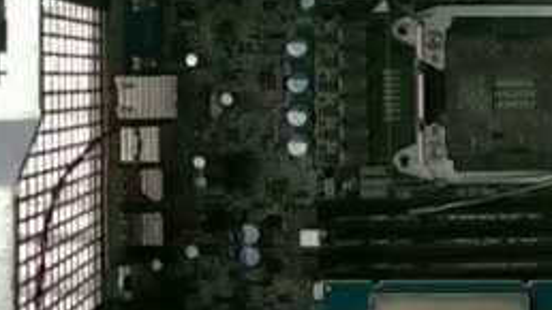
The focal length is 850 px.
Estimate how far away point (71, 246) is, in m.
0.289
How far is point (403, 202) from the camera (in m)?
0.360
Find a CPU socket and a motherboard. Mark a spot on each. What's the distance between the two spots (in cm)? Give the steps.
CPU socket: at (520, 84), depth: about 36.3 cm
Motherboard: at (384, 78), depth: about 36.3 cm
Difference in the image plane: about 5.8 cm
Depth difference = 36.3 - 36.3 = 0.0 cm
Straight-line distance = sqrt(difference in the image plane^2 + depth difference^2) = sqrt(5.8^2 + 0.0^2) = 5.8 cm
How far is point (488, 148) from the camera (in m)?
0.360
